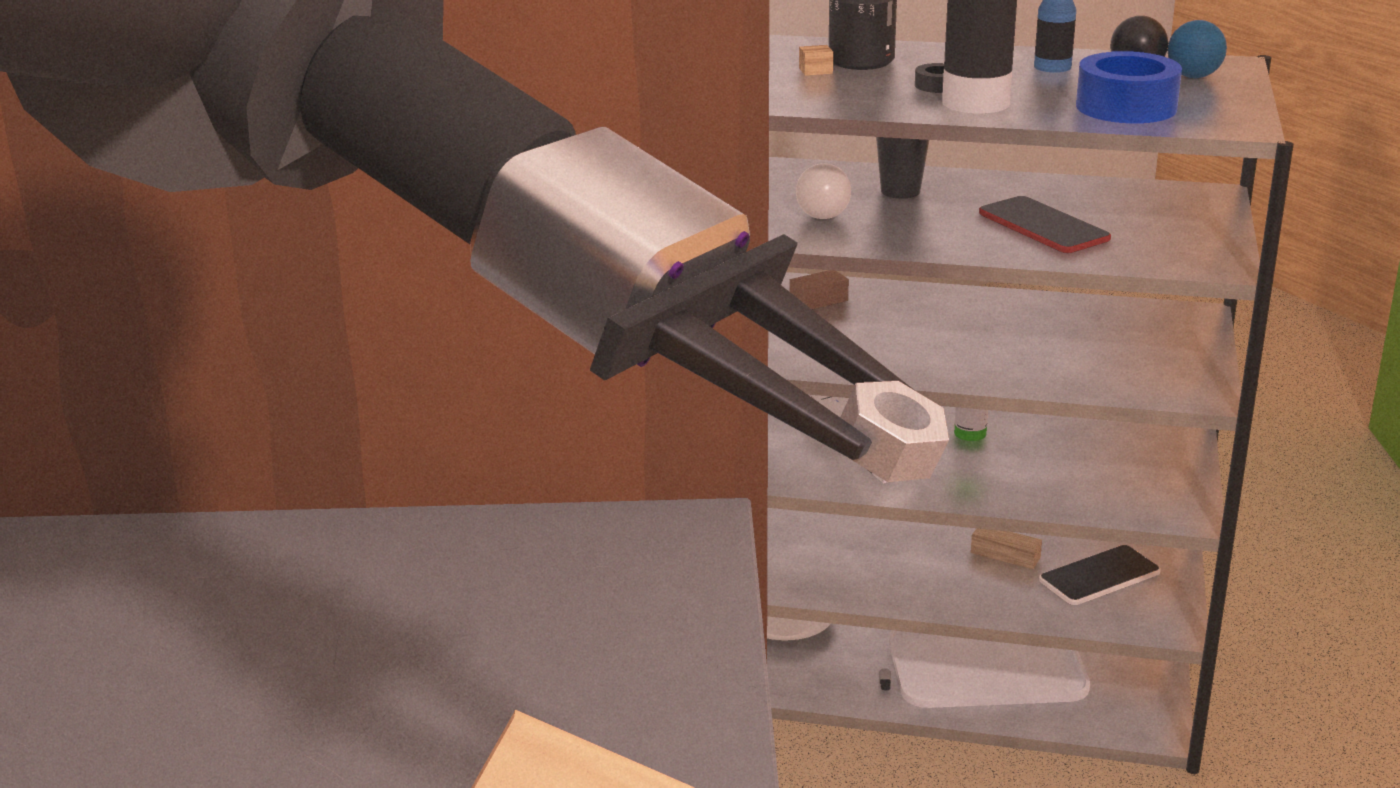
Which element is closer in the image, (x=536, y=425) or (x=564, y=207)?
(x=564, y=207)

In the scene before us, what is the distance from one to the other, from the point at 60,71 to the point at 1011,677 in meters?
2.052

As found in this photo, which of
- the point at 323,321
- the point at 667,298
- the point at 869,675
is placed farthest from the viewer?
the point at 869,675

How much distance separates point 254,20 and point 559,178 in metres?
0.104

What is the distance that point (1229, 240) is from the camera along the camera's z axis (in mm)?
2027

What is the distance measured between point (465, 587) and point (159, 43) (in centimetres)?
50.1

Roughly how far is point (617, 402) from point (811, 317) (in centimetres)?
49.4

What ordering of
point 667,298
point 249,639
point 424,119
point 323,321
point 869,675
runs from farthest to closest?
point 869,675, point 323,321, point 249,639, point 424,119, point 667,298

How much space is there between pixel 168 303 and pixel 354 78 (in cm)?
48.0

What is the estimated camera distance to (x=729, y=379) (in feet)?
1.517

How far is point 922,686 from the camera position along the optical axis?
2.353 metres

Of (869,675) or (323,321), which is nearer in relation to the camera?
(323,321)

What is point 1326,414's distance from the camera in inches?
120.54

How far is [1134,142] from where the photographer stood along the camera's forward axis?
1868mm

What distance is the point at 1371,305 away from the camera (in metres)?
3.353

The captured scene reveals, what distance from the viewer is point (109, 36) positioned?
1.480 ft

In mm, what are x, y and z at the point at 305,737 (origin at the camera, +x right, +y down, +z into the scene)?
(-187, 163, 825)

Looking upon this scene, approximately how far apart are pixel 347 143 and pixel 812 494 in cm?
168.5

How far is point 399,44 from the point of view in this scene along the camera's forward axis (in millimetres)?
511

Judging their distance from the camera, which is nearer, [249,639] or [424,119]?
[424,119]

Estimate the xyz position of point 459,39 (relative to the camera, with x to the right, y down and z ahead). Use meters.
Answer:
(-0.122, -0.180, 0.884)

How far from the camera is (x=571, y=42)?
2.908 ft

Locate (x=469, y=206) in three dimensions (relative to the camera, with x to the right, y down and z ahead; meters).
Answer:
(-0.066, -0.054, 0.496)
